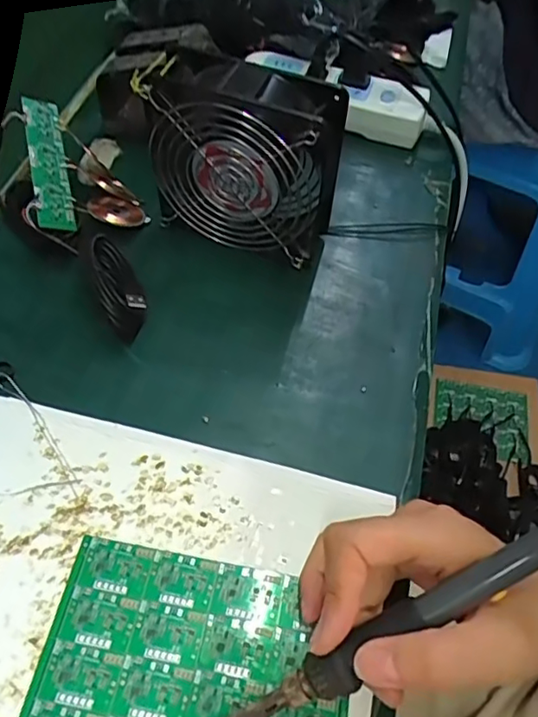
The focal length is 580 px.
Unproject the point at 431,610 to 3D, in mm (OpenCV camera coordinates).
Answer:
(64, 100, 228)

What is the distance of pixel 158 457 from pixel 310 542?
9.7cm

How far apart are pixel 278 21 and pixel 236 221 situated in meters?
0.224

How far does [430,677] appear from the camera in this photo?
8.26 inches

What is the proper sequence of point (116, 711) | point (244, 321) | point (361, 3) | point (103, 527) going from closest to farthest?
point (116, 711) → point (103, 527) → point (244, 321) → point (361, 3)

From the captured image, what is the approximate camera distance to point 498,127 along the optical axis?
2.957 ft

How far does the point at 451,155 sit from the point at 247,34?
0.220 meters

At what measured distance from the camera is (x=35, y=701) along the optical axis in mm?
261

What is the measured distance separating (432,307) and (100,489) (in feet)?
0.816

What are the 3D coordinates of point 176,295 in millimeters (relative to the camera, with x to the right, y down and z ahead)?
(-64, -44, 397)

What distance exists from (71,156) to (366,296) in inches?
9.27

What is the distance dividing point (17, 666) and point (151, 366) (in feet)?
0.571

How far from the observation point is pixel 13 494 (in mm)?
313

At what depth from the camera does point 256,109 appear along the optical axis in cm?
32.8

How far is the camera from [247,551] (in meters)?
0.304

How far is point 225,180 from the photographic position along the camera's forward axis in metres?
0.375

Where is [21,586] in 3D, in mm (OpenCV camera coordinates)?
(-124, 114, 288)

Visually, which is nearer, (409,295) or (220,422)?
(220,422)

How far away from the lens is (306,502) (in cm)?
31.9

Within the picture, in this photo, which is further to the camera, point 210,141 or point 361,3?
point 361,3

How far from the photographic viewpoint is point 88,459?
1.073ft

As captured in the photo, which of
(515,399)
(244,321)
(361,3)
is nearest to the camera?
(244,321)

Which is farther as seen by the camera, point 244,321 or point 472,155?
point 472,155
